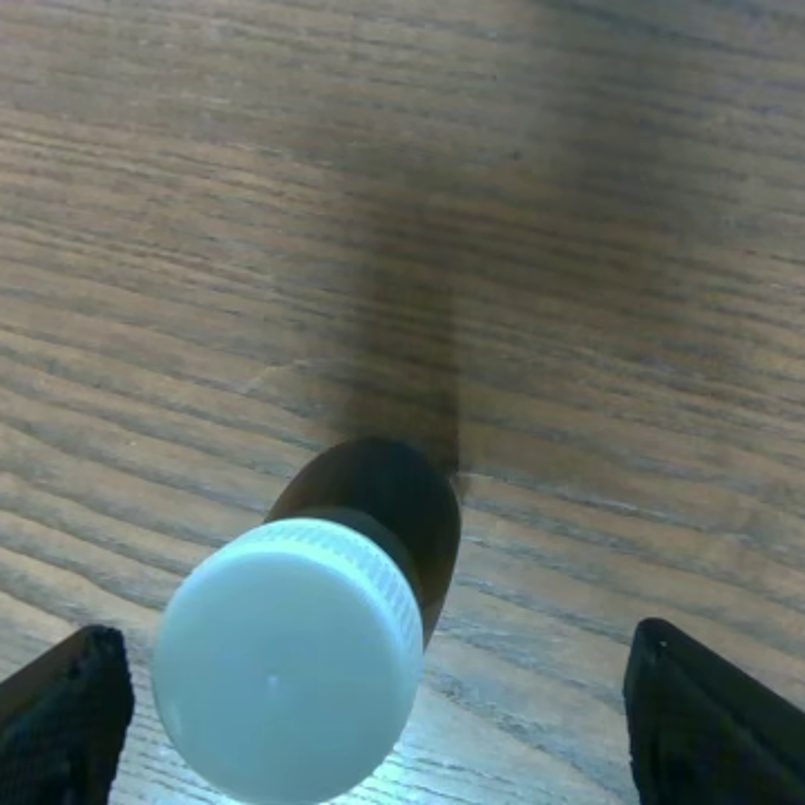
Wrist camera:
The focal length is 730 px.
The depth of the round white cap at column 287, row 674 is 3 in.
